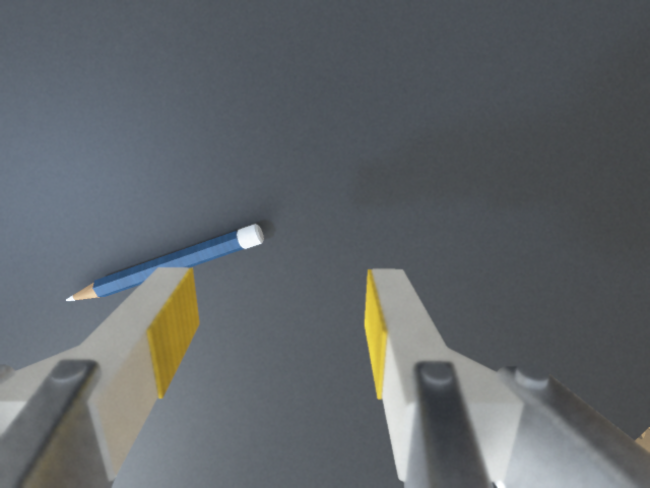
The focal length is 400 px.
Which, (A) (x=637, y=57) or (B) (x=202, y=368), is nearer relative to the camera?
(A) (x=637, y=57)

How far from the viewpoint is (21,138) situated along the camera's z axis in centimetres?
16.4

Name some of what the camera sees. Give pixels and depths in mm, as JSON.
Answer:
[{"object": "pencil", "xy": [173, 259], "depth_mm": 174}]

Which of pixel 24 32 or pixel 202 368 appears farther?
pixel 202 368

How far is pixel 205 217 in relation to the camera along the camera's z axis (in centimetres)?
17.6

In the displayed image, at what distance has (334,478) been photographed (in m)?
0.227

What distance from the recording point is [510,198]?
175 mm

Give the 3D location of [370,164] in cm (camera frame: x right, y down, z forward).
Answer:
(1.9, -3.3, 16.9)

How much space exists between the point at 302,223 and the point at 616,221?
0.458 feet

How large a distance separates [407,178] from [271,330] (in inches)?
3.77

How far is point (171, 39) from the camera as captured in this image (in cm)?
15.2

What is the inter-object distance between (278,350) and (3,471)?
0.509ft

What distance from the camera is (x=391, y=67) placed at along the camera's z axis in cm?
15.7

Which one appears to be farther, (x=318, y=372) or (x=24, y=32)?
(x=318, y=372)

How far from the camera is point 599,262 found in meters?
0.185

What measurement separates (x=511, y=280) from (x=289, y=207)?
4.24 inches

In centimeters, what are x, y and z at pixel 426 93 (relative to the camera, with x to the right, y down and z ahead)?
(4.0, -6.0, 16.0)

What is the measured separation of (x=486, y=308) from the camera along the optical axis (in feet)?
0.631
